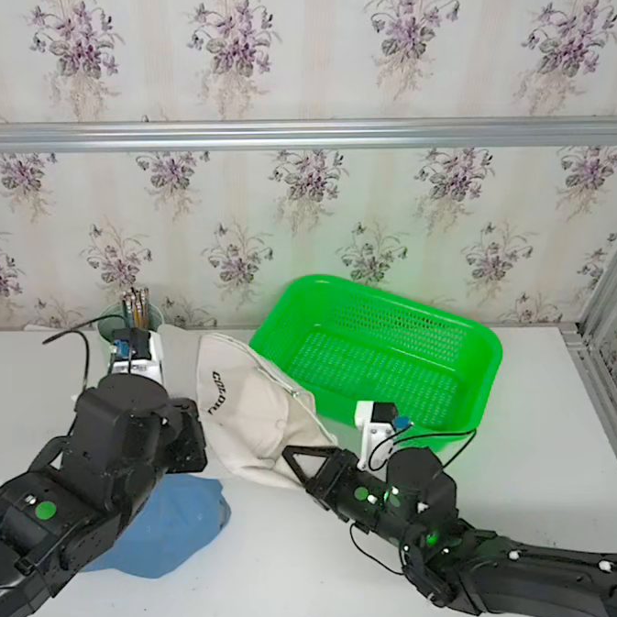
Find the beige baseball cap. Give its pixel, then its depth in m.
(251, 413), 0.860 m
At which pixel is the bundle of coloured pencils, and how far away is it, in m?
(136, 302), 1.022 m
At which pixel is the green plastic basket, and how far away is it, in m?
(436, 374), 1.159 m
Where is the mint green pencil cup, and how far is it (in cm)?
(123, 340), 60.4 cm
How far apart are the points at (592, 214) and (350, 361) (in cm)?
46.0
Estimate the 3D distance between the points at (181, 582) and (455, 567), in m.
0.41
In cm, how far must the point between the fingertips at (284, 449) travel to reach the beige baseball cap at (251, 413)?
6.4
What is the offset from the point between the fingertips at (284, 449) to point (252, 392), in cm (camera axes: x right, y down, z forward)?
-4.0, -7.1, 2.6
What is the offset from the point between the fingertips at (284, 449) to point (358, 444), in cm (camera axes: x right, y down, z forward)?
8.4, -1.1, -5.6
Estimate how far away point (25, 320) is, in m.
1.24
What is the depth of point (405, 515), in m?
0.68
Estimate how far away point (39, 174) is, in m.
1.04
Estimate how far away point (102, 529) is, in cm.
50.7
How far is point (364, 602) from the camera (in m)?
0.90
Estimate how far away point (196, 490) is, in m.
0.90
